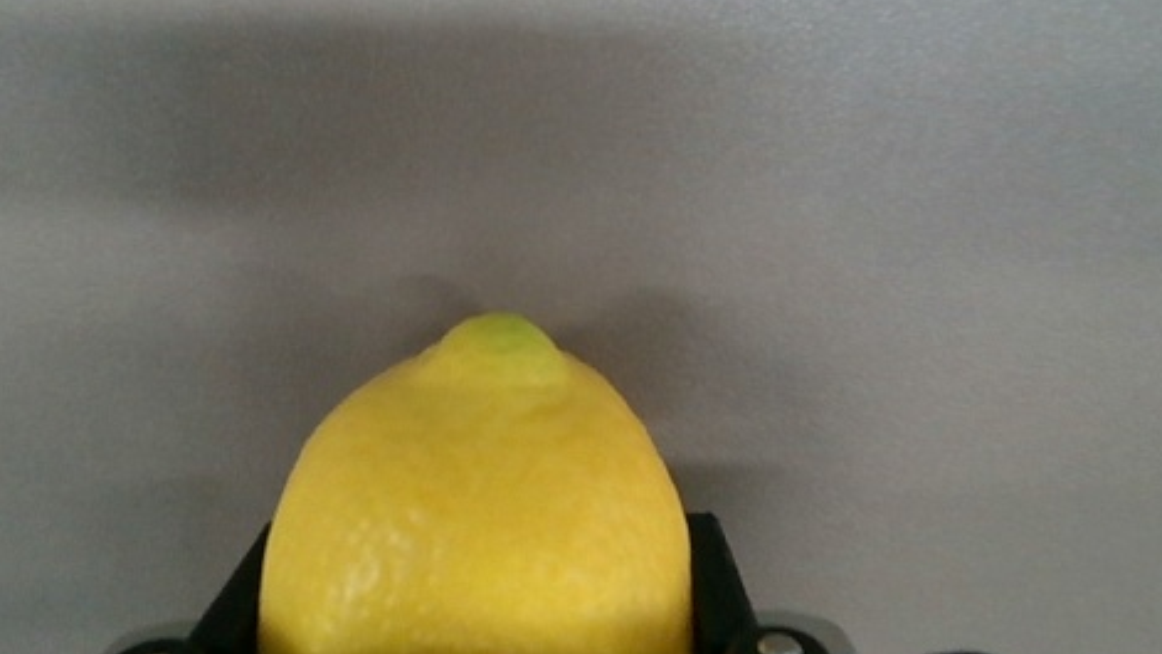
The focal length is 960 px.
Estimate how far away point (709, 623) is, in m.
0.122
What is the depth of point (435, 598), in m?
0.111
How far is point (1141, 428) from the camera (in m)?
0.159
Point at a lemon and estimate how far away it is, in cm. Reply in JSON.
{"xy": [474, 625], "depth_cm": 11.0}
